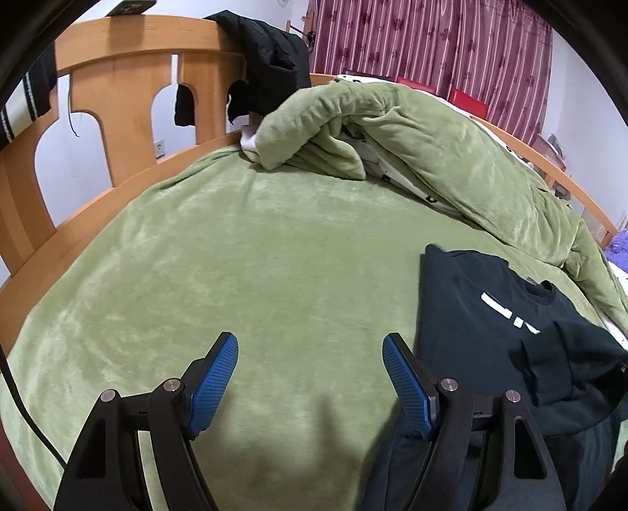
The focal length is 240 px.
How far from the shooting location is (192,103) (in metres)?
0.446

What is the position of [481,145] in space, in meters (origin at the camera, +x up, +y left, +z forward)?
(0.326, -0.434, 0.432)

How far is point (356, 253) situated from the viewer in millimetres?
327

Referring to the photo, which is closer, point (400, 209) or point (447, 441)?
point (447, 441)

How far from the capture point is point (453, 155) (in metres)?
0.425

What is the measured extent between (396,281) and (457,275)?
95mm

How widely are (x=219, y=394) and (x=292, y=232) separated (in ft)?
0.923

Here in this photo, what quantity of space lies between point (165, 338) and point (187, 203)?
0.884 feet

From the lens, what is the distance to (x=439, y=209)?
476mm

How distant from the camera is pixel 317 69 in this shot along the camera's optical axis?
5.264 feet

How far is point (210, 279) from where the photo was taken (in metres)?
0.267

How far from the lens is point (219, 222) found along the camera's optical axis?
0.346 m

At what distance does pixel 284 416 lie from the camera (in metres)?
0.170

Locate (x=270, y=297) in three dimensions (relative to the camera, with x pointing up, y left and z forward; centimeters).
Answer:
(-2.6, 4.3, 25.8)

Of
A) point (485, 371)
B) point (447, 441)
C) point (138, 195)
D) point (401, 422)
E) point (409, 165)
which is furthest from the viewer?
point (409, 165)

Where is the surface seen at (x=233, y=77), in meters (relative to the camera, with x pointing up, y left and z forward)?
(0.524, 0.204, 0.462)

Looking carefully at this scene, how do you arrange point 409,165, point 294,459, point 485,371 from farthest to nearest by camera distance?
point 409,165 > point 485,371 > point 294,459

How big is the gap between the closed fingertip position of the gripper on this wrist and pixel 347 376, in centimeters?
9.7

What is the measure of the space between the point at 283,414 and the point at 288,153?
1.582ft

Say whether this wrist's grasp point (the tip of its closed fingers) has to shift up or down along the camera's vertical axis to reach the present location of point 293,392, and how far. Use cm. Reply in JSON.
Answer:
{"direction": "down", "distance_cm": 6.5}

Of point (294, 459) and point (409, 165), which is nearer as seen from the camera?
point (294, 459)

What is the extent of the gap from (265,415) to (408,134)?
525 millimetres

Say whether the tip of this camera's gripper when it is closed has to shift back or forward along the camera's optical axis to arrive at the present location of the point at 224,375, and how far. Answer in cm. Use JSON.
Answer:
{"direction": "back", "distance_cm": 3.3}

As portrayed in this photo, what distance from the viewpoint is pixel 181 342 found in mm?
203

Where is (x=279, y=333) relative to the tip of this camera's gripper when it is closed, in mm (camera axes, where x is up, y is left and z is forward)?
(-23, 30, 97)

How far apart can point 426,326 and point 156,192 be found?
0.497m

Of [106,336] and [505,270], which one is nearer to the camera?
[106,336]
